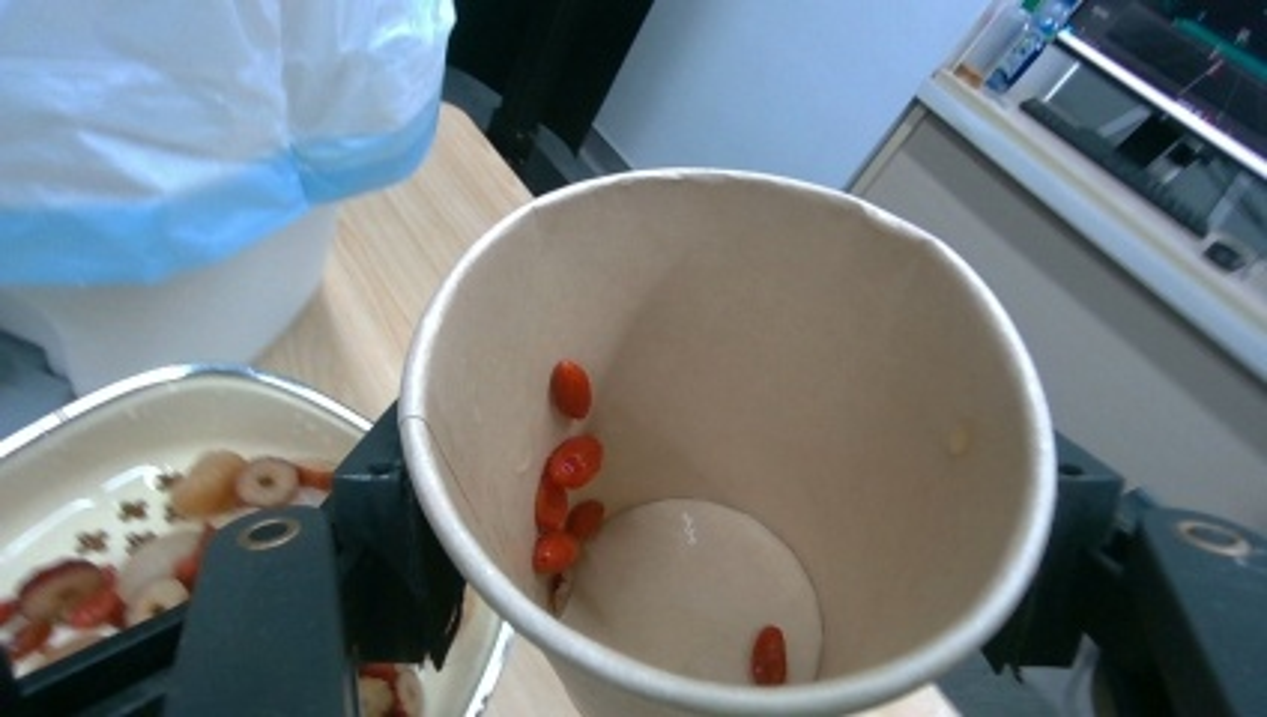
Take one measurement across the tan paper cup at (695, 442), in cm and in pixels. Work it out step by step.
Actual span ≈ 6.9 cm
Edges: (408, 446), (1050, 438)
Span in the image = √((1050 - 408)² + (446 - 438)²) = 642 px
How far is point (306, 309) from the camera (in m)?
0.398
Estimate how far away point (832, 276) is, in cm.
10.5
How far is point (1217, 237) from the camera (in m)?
1.243
